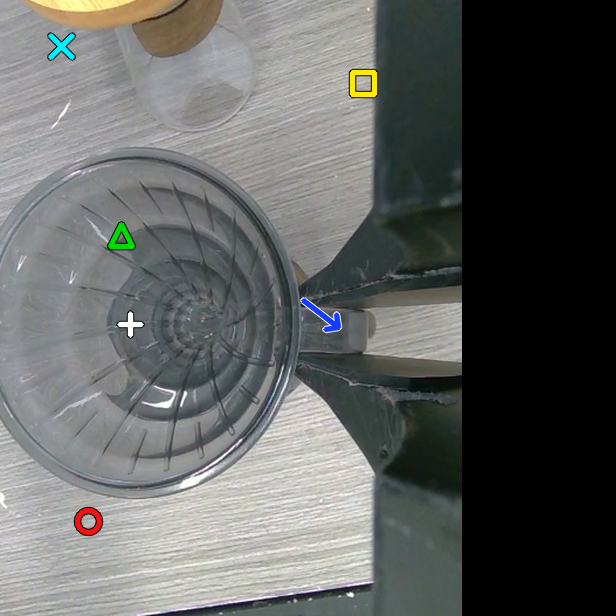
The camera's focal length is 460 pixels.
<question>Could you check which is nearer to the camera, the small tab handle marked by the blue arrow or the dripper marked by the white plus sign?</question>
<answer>The small tab handle is closer.</answer>
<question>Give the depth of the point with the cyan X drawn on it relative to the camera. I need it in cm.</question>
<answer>The depth is 36.1 centimetres.</answer>
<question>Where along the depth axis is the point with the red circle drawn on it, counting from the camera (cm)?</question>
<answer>Roughly 32.7 centimetres.</answer>
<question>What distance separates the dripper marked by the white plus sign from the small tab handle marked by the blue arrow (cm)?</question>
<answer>Just about 9.0 centimetres.</answer>
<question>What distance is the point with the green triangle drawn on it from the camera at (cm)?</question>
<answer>Roughly 16.6 centimetres.</answer>
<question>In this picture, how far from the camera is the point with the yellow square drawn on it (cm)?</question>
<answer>The point with the yellow square drawn on it sits about 31.4 centimetres away.</answer>
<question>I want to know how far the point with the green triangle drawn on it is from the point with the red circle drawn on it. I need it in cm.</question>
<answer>Roughly 25.0 centimetres.</answer>
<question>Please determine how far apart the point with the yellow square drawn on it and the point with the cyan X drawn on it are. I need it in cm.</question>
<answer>Best guess: 23.1 centimetres.</answer>
